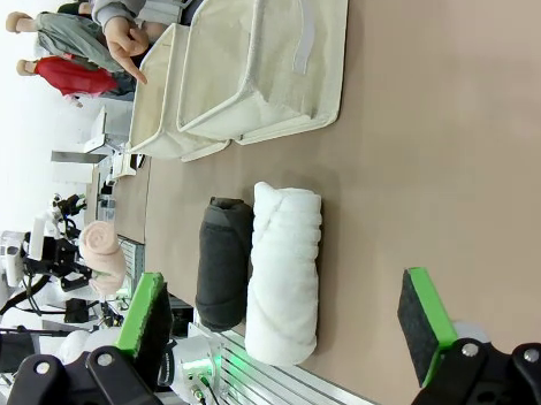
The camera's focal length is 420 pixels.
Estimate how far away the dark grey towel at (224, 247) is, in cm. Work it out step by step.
True span ~ 21.0 cm
Endpoints: (219, 331), (228, 199)
Apparent span = sqrt((228 - 219)**2 + (331 - 199)**2) = 132 px
Distance from the camera = focal length * true span / apparent span = 420 * 21.0 / 132 = 66.8 cm
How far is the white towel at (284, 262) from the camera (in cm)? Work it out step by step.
True span ~ 20.8 cm
Endpoints: (279, 365), (288, 189)
Apparent span = sqrt((288 - 279)**2 + (365 - 189)**2) = 176 px
Distance from the camera = focal length * true span / apparent span = 420 * 20.8 / 176 = 49.6 cm
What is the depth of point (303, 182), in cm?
55.7
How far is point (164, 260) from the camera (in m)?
1.05
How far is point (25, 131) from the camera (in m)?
4.11
